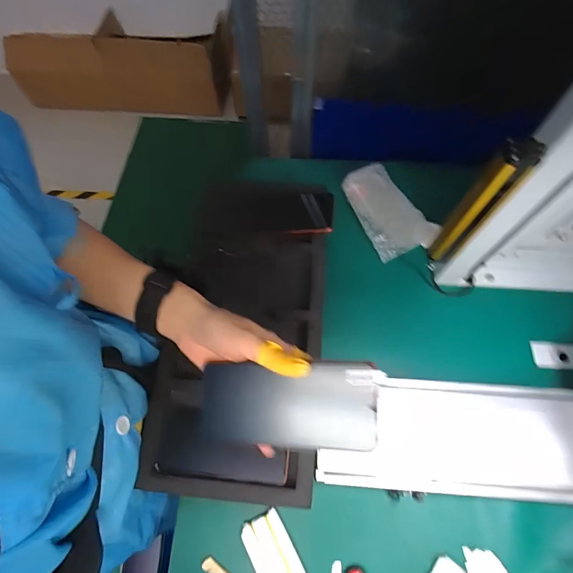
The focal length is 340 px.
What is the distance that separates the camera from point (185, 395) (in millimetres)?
466

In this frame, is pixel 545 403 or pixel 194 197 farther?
pixel 194 197

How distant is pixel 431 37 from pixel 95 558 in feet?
4.679

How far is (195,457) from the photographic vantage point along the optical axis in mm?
431

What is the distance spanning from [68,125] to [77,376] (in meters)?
1.824

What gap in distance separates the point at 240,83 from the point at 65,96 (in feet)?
2.795

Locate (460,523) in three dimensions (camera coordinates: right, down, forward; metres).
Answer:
(0.231, 0.314, 0.455)

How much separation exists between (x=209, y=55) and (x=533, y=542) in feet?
5.232

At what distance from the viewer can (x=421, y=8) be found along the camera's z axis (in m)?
1.060

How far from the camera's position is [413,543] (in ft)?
1.470

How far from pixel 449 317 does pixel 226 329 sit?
44.0 centimetres

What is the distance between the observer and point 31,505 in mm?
197

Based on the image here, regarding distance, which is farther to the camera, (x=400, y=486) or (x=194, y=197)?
(x=194, y=197)

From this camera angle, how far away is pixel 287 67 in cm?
125.5

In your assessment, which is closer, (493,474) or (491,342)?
(493,474)

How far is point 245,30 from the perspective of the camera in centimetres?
111.7

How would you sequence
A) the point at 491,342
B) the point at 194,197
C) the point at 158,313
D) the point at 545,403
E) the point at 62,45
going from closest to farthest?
1. the point at 158,313
2. the point at 545,403
3. the point at 491,342
4. the point at 194,197
5. the point at 62,45

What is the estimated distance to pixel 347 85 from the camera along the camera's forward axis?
1183mm

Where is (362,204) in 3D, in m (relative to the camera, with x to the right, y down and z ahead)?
(0.142, -0.153, 0.648)

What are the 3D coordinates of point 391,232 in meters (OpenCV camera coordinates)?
(0.190, -0.098, 0.626)

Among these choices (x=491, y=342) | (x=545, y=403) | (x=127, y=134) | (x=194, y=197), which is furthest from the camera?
(x=127, y=134)

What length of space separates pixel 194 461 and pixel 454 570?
356 millimetres

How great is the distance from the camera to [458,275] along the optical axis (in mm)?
579
